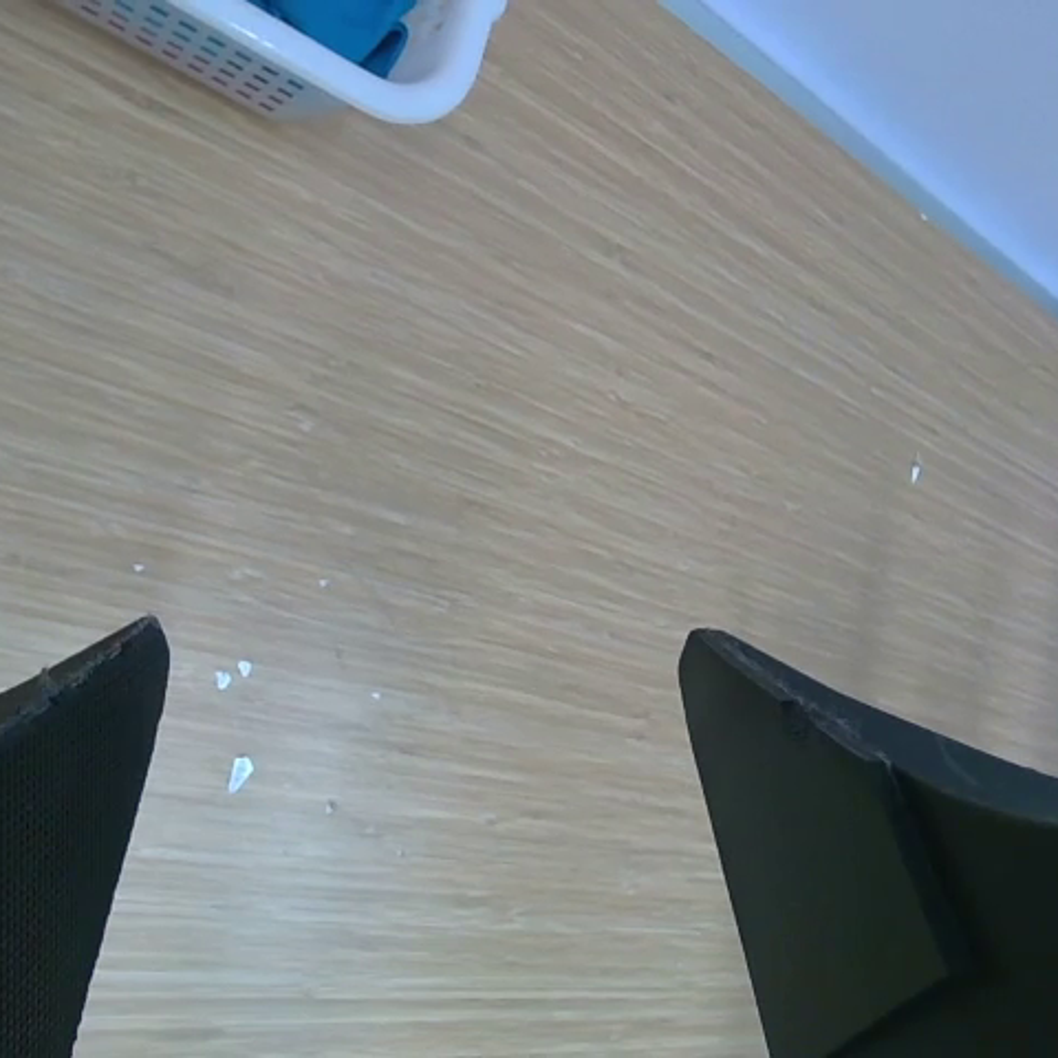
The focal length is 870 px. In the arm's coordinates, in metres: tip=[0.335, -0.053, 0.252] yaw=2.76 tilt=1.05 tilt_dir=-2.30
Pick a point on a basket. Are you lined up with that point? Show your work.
Basket: at (239, 49)
Spot straight below the gripper: (137, 617)
Offset right in the image ≈ 0.011 m
Offset up in the image ≈ 0.198 m
Image right, in the arm's axes = (cos(yaw), sin(yaw)) = (cos(2.76), sin(2.76)) = (-0.928, 0.372)
Image up, in the arm's axes = (-sin(yaw), cos(yaw)) = (-0.372, -0.928)
Move = offset right × image right + offset up × image up = 0.011 × (-0.928, 0.372) + 0.198 × (-0.372, -0.928) = (-0.084, -0.180) m
Goal = tip + move = (0.335, -0.053) + (-0.084, -0.180) = (0.251, -0.233) m
Length of the move = √((-0.084)² + (-0.180)²) = 0.199 m
Lined up (within 0.02 m)? 0.199 ≥ 0.02, so no
